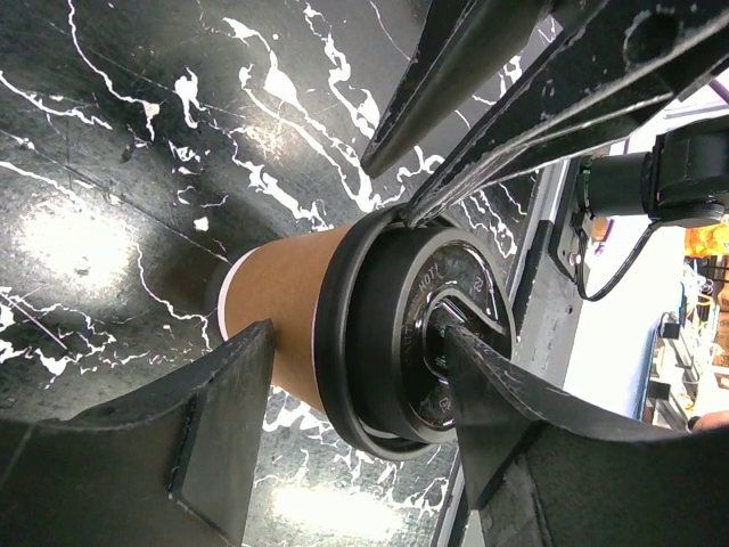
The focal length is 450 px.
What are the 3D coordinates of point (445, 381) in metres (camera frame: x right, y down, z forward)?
(0.026, 0.033, 0.143)

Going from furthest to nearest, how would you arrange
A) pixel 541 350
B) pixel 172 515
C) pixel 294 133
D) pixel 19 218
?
pixel 541 350
pixel 294 133
pixel 19 218
pixel 172 515

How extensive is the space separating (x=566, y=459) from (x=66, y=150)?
7.10 inches

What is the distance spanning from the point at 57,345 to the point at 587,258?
500 mm

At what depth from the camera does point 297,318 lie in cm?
13.8

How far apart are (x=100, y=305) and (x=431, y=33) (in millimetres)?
149

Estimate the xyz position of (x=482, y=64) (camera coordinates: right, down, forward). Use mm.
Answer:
(36, -66, 136)

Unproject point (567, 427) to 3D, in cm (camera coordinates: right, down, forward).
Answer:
(3.0, 2.2, 6.5)

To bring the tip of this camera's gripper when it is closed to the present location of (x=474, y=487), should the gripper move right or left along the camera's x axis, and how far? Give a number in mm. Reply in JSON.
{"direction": "right", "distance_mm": 29}

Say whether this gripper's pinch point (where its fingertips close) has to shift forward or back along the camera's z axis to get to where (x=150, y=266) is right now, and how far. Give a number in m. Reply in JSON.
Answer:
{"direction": "forward", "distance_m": 0.031}

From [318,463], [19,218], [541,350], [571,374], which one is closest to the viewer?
[19,218]

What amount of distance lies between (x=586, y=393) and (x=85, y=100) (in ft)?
1.815

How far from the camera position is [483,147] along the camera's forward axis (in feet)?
0.369

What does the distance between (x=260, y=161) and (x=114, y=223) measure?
0.072 m

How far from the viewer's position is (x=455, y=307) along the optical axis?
149 millimetres

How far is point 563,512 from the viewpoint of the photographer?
6.3cm

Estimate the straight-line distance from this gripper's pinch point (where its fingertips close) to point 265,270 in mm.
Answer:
47

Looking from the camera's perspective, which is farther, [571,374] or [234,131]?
[571,374]

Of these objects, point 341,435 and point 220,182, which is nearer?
point 341,435

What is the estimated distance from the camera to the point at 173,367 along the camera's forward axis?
18.8cm

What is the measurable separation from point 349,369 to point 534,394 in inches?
2.23

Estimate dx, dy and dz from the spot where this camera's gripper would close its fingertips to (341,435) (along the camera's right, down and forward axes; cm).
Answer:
(-0.6, 2.9, -1.5)

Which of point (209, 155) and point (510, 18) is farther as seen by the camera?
point (209, 155)

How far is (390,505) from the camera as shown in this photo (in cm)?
29.2

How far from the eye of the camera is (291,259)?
158 mm

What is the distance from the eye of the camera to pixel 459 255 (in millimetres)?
149

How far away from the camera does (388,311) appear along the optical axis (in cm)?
12.2
